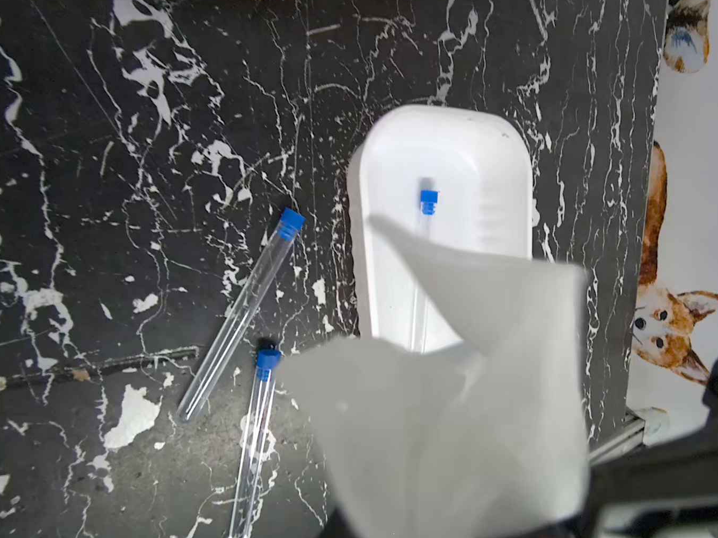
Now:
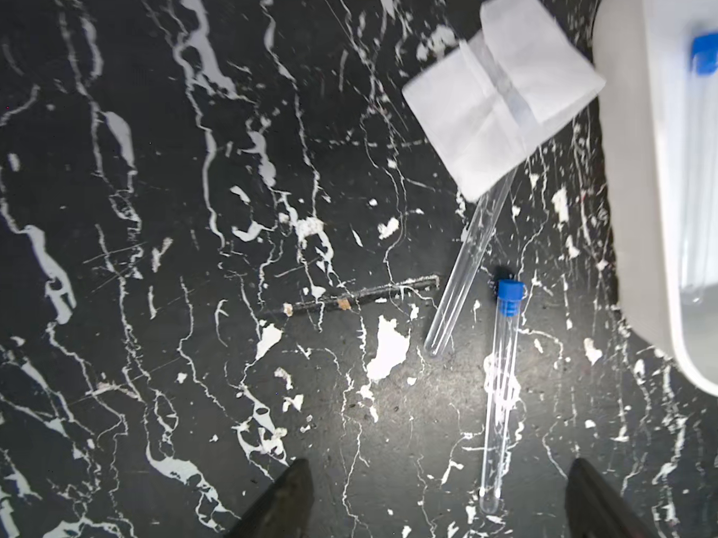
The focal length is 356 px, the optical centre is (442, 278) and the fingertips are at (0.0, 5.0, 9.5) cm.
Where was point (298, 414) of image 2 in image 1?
out of view
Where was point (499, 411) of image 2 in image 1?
[253, 464]
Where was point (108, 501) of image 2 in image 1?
out of view
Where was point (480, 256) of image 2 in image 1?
[242, 329]
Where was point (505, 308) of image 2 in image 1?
[261, 375]
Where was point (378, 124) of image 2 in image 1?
[143, 210]
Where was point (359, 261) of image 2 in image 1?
[105, 333]
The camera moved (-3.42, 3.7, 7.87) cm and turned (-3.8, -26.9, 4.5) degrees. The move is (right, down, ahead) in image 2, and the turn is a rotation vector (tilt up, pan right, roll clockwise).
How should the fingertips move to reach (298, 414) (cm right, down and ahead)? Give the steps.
In image 1: out of view, so can't triangulate
Estimated depth ≈ 23.1 cm
Right of the camera ≈ -9.4 cm
Down from the camera ≈ 8.3 cm
From the fingertips = (right, down, depth) − fingertips = (-9.4, 8.3, 23.1) − (0.0, 5.0, 9.5) = (-9.4, 3.3, 13.6) cm
Would the fingertips close on that exact spot? no
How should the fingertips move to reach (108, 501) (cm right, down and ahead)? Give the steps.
In image 1: out of view, so can't triangulate
Estimated depth ≈ 22.2 cm
Right of the camera ≈ -20.9 cm
Down from the camera ≈ 13.1 cm
From the fingertips = (right, down, depth) − fingertips = (-20.9, 13.1, 22.2) − (0.0, 5.0, 9.5) = (-20.9, 8.1, 12.7) cm
Would the fingertips close on that exact spot? no
